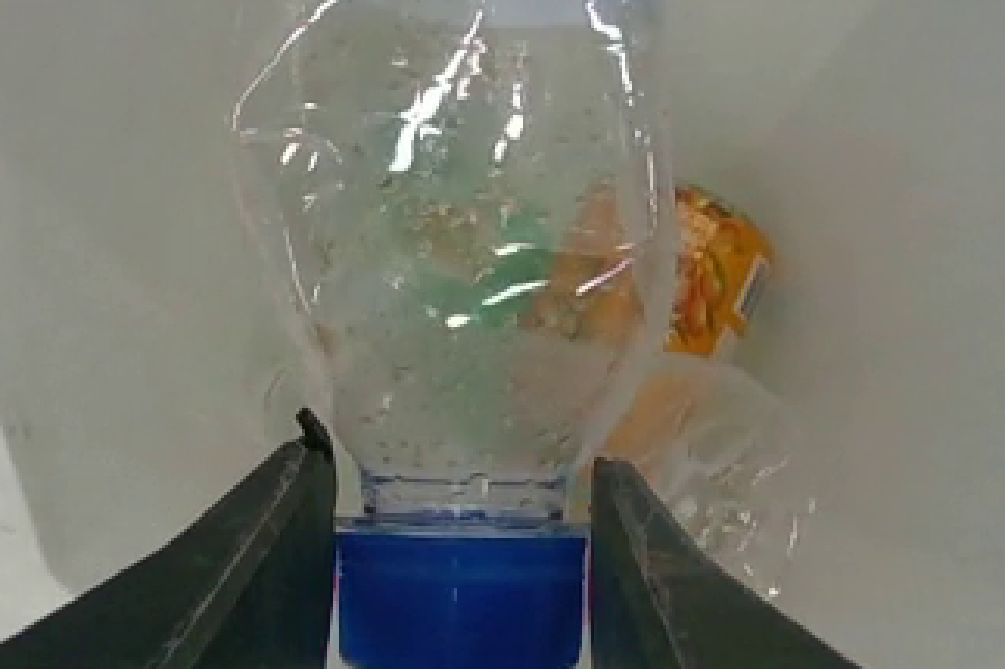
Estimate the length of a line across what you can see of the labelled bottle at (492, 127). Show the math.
True size ≈ 4.7 cm
Opposite edges: (234, 120), (663, 133)
Apparent size = √((663 − 234)² + (133 − 120)²) = 429 px
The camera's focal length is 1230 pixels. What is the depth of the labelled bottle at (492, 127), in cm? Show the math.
Distance = focal length × true size ÷ apparent size = 1230 × 4.7 ÷ 429 = 13.5 cm
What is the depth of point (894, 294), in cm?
29.8
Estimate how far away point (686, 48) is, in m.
0.33
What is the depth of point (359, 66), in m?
0.13
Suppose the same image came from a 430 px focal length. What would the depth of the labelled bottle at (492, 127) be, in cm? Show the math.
Distance = focal length × true size ÷ apparent size = 430 × 4.7 ÷ 429 = 4.7 cm
